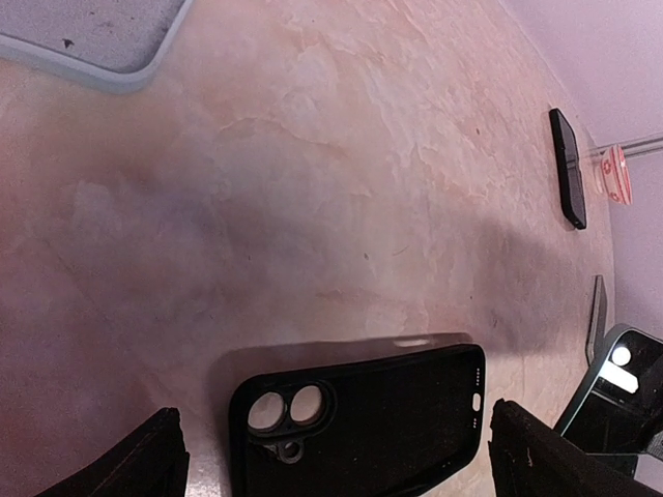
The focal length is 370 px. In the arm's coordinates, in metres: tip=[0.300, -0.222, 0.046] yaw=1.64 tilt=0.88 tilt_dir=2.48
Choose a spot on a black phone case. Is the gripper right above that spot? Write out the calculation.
Black phone case: pixel (397, 429)
Where the gripper would land: (268, 401)
Offset right in the image: about 0.066 m
Offset up in the image: about -0.026 m
Image right, in the arm's axes = (cos(yaw), sin(yaw)) = (cos(1.64), sin(1.64)) = (-0.069, 0.998)
Image up, in the arm's axes = (-sin(yaw), cos(yaw)) = (-0.998, -0.069)
Move = offset right * image right + offset up * image up = 0.066 * (-0.069, 0.998) + (-0.026) * (-0.998, -0.069) = (0.021, 0.068) m
Goal = tip + move = (0.300, -0.222) + (0.021, 0.068) = (0.321, -0.154) m
Length of the move = sqrt(0.021^2 + 0.068^2) = 0.071 m
Lined up (within 0.02 m)? 0.071 >= 0.02, so no
